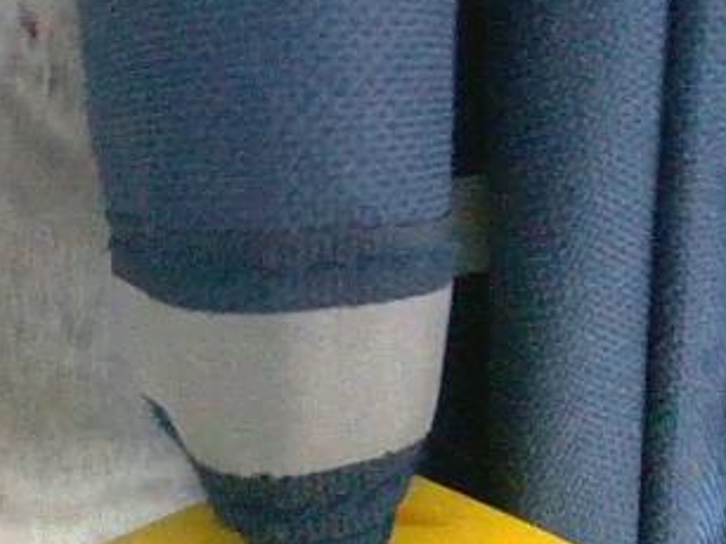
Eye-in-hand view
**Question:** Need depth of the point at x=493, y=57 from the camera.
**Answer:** Around 9.8 cm.

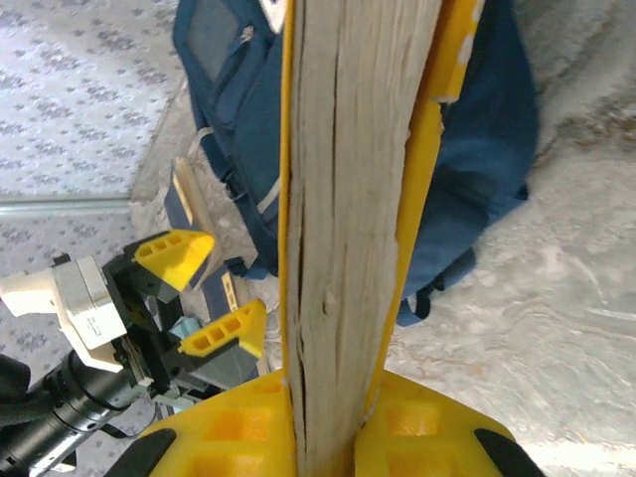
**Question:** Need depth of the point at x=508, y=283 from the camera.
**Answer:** Around 26.2 cm.

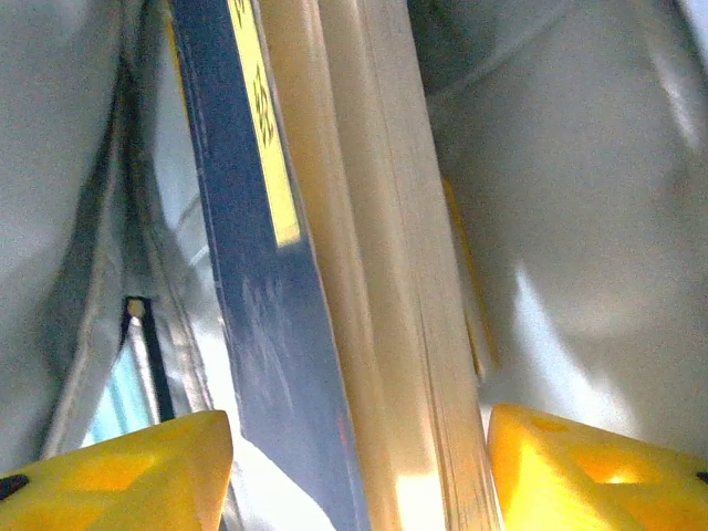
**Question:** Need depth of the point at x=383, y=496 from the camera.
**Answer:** Around 8.4 cm.

